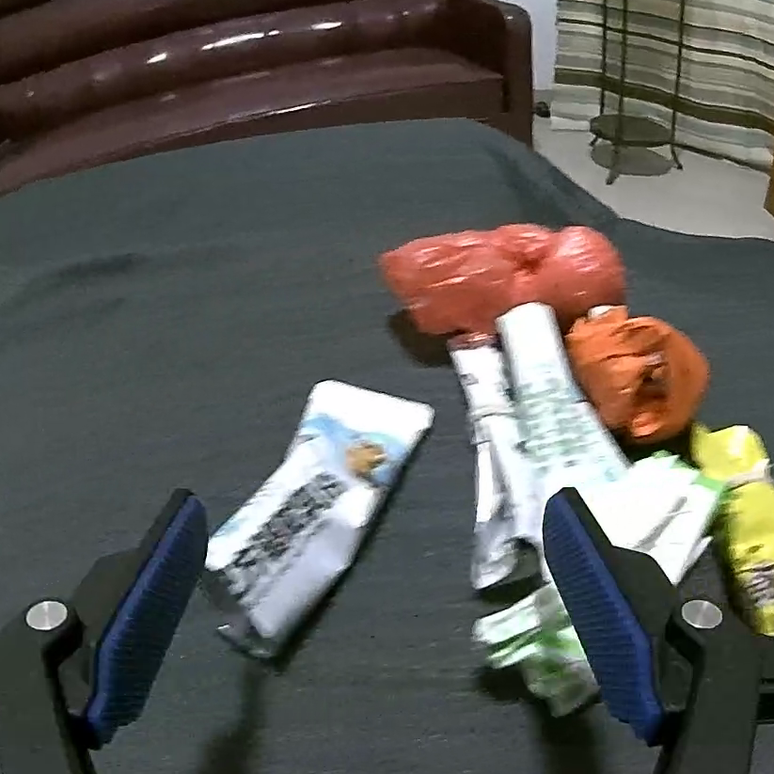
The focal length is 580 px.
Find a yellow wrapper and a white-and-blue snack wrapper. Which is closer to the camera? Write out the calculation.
Yellow wrapper: at (767, 527), depth ~ 12.9 cm
White-and-blue snack wrapper: at (325, 498), depth ~ 16.2 cm
Compare the depths: 12.9 < 16.2
Answer: yellow wrapper
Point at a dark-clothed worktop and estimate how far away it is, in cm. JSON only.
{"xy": [76, 348], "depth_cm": 26.2}
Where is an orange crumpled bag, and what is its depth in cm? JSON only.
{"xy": [636, 371], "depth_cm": 17.1}
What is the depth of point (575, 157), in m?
1.83
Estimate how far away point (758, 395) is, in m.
0.20
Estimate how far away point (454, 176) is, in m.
0.42
